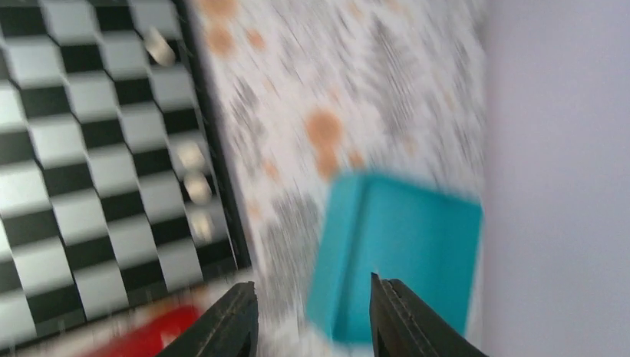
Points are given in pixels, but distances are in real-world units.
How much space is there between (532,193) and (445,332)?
44.5 centimetres

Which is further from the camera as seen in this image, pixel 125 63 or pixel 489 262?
pixel 489 262

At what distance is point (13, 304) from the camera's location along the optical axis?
0.249 meters

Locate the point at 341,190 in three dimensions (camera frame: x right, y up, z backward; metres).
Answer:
(0.029, -0.013, -0.354)

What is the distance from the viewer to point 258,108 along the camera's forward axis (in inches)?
13.61

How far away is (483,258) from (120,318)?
462 mm

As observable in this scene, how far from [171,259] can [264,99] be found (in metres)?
0.182

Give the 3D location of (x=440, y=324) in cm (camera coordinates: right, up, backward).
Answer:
(2.5, -2.9, -6.5)

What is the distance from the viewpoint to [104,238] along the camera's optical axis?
0.273m

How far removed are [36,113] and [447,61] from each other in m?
0.462

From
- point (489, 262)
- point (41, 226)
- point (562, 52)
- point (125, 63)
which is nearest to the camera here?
point (41, 226)

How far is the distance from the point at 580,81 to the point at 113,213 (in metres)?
0.513

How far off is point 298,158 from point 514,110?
1.034 feet

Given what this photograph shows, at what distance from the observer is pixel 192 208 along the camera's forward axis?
302 mm

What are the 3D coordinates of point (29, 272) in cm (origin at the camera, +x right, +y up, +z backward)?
(-22.3, -7.3, -25.3)

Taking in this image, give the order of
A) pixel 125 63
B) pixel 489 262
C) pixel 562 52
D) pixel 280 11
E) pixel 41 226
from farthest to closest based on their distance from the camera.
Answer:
pixel 489 262 → pixel 562 52 → pixel 280 11 → pixel 125 63 → pixel 41 226

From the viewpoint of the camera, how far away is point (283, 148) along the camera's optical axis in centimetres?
35.6

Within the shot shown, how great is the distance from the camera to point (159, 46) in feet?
0.961

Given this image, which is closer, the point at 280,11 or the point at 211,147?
the point at 211,147

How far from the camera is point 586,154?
372 mm

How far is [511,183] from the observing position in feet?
1.482

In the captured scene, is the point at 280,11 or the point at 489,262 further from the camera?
the point at 489,262

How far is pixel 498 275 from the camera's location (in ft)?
1.512
